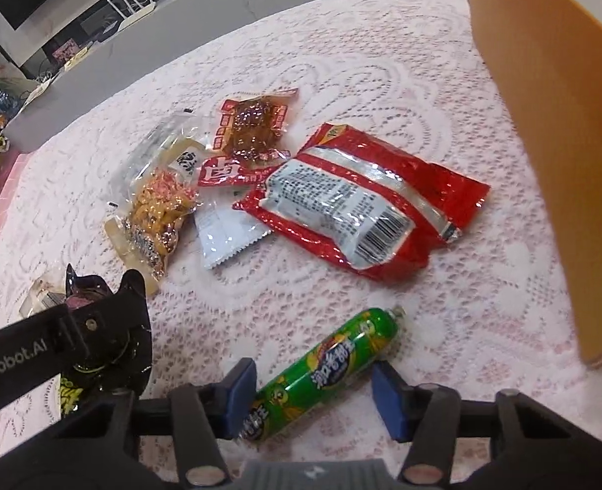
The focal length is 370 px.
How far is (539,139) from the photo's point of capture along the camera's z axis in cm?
16.5

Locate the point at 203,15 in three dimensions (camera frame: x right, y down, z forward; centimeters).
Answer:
(-41.7, -98.1, 132.9)

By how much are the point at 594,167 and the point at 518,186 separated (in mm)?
81

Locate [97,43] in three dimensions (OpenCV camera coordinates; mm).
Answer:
(-956, -967, 1375)

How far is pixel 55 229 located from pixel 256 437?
1.080ft

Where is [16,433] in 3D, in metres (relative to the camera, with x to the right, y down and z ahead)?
(-0.246, 0.150, 0.215)

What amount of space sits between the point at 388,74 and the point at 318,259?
6.94 inches

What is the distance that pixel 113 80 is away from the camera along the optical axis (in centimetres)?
146.6

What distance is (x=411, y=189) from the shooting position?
0.18m

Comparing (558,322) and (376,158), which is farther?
(376,158)

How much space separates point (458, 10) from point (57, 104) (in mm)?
1848

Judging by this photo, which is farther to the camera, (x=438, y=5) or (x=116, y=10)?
(x=116, y=10)

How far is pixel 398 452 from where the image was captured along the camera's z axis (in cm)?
13.8

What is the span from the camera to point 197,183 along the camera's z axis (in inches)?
9.58

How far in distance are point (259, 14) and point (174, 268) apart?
1.52m

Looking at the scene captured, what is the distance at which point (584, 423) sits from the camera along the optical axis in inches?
4.48

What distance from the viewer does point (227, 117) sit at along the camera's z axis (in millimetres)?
283

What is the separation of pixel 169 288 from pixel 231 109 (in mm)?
153

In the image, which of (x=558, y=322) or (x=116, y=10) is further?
(x=116, y=10)

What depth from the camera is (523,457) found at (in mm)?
53

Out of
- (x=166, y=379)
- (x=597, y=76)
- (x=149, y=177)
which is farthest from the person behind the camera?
(x=149, y=177)

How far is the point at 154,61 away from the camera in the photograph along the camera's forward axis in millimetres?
1448

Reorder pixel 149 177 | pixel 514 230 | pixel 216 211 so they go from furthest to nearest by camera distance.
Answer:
pixel 149 177 → pixel 216 211 → pixel 514 230
